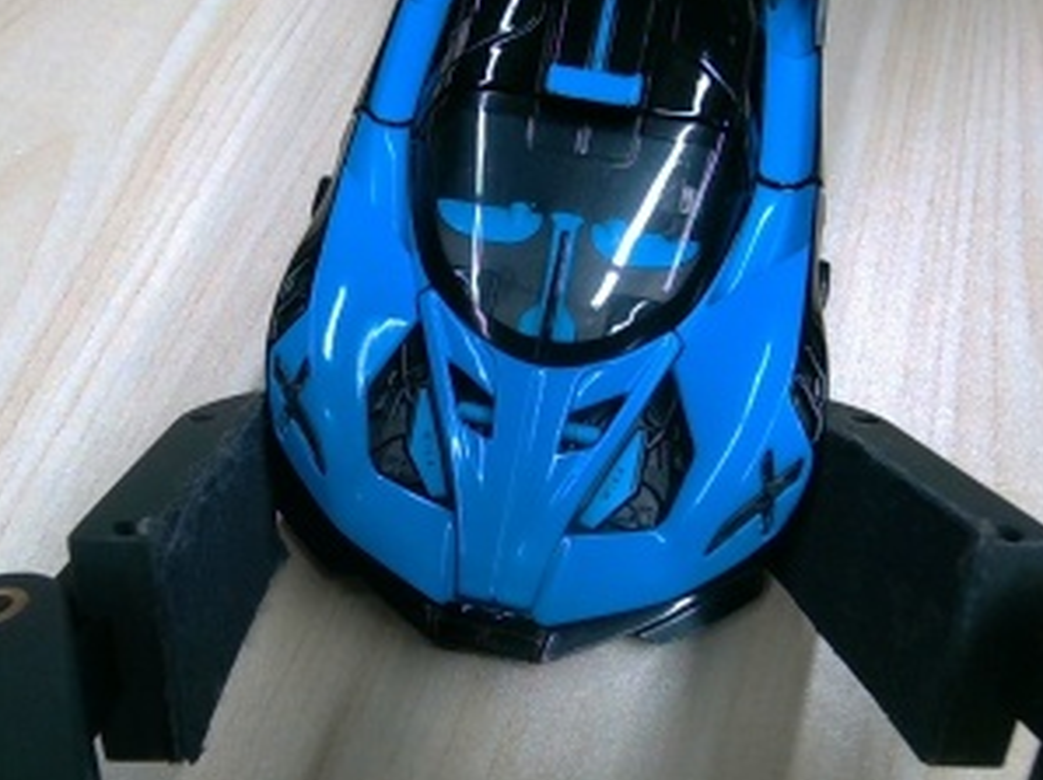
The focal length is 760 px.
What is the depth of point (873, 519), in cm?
7.4
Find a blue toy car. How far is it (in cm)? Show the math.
Location: (551, 344)
Edge pixels: (274, 316), (817, 316)
Size in the image = 817 − 274 = 543 px
True size ≈ 6.0 cm
Distance from the camera = focal length × true size / size in the image = 760 × 6.0 / 543 = 8.4 cm
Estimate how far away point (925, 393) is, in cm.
11.3
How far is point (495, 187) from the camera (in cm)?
8.6
